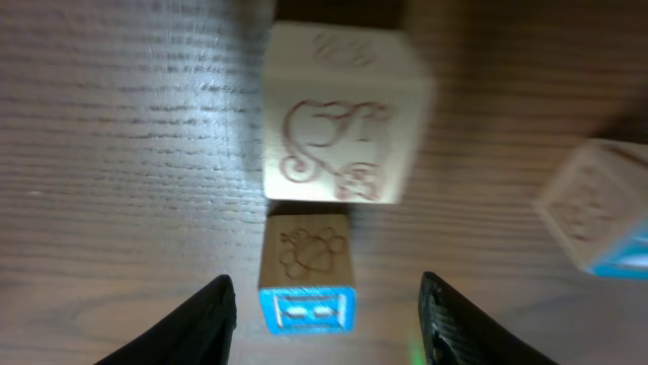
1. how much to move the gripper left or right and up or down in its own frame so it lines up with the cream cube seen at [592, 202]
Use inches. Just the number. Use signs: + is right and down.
[3.2, -1.0]
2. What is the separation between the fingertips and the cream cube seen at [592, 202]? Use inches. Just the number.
3.4
